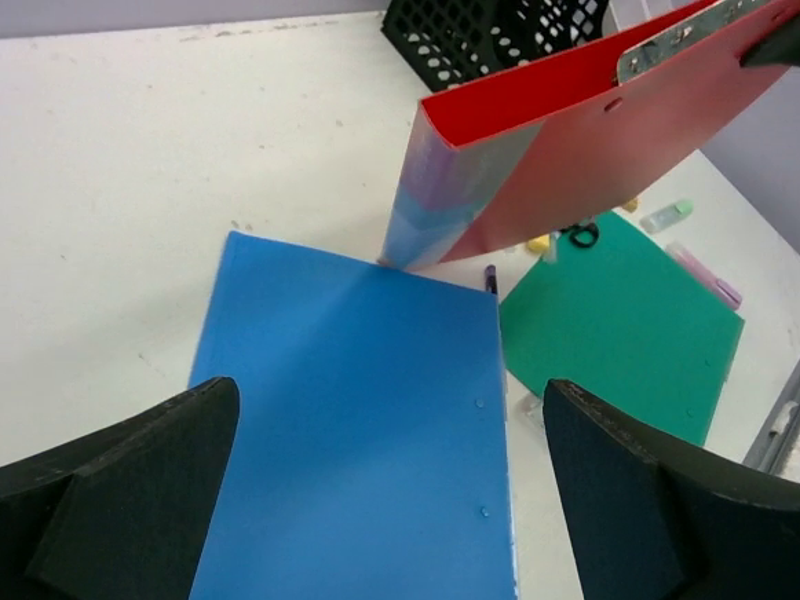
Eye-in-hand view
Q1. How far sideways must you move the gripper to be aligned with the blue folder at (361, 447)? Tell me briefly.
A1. About 0.030m to the left.

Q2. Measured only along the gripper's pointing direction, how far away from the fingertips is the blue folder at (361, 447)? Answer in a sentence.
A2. It's 0.100m.

